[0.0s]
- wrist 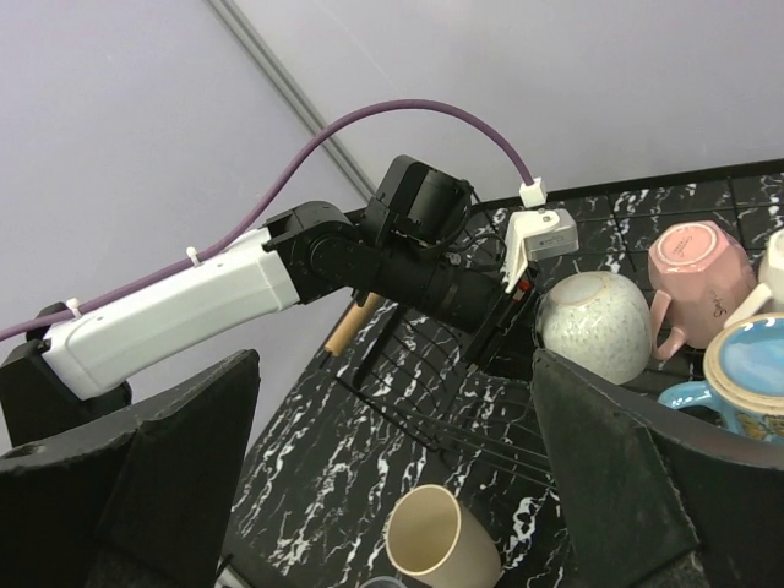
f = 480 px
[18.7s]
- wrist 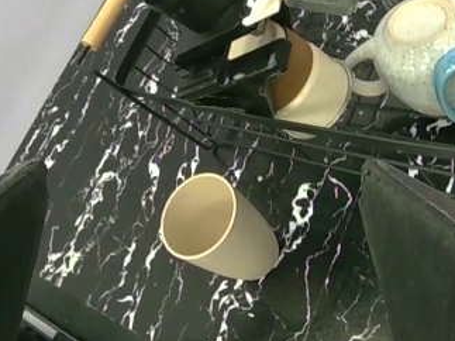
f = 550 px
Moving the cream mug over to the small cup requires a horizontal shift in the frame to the left.
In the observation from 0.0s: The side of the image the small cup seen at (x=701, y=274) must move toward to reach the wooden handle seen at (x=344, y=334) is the left.
